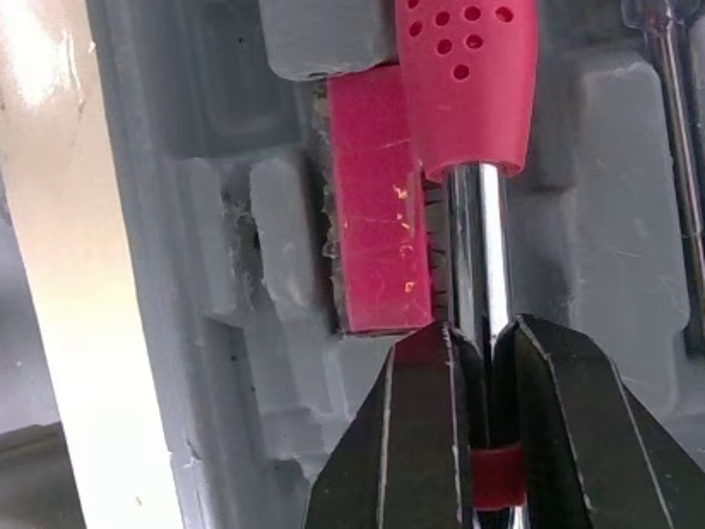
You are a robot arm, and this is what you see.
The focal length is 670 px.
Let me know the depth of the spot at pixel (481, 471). roughly 0.084 m
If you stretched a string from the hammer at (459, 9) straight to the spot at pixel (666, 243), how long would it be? roughly 0.052 m
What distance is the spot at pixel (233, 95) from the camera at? roughly 0.128 m
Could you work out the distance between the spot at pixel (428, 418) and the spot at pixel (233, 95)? roughly 0.081 m
